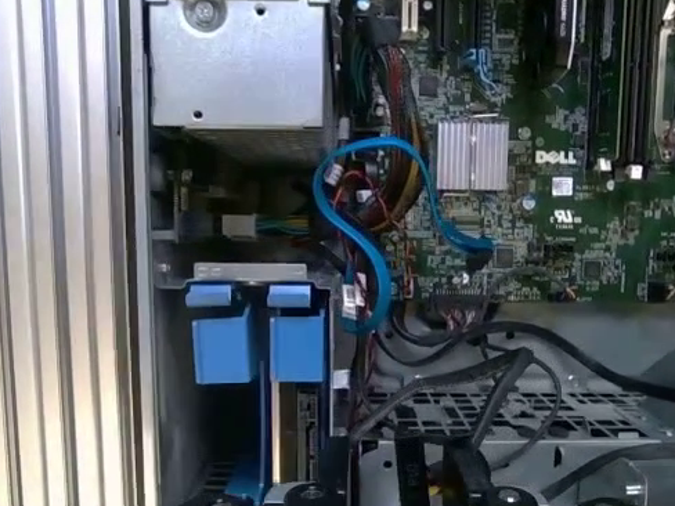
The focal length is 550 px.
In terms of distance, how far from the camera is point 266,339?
0.236 metres

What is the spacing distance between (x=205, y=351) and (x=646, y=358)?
305 mm

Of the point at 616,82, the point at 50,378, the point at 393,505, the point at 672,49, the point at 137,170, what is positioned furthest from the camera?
the point at 50,378

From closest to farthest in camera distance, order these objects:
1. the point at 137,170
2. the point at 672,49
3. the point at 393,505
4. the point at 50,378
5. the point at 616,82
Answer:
the point at 137,170 → the point at 393,505 → the point at 616,82 → the point at 672,49 → the point at 50,378

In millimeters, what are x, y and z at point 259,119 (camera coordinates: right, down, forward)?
(-28, -48, 203)

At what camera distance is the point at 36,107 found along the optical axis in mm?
367

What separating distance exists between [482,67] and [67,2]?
10.52 inches

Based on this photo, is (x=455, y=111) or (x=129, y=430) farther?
(x=129, y=430)

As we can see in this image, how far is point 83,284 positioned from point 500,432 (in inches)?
11.09

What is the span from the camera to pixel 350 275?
11.90 inches

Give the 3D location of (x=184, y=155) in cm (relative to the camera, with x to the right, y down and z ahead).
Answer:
(-6.3, -4.0, 23.2)

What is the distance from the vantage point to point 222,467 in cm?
29.3

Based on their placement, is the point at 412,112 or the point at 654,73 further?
the point at 654,73

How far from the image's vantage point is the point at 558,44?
0.279m

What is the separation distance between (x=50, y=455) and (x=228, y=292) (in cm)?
25.5

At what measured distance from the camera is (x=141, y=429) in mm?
204

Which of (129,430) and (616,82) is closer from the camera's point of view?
(616,82)

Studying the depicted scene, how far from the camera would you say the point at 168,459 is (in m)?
0.233

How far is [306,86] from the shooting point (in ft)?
0.663

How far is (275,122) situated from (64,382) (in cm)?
27.1

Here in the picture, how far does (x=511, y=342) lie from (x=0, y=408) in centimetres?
35.1

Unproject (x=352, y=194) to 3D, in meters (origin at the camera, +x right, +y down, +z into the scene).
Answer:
(0.008, -0.032, 0.304)

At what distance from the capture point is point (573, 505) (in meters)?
0.272
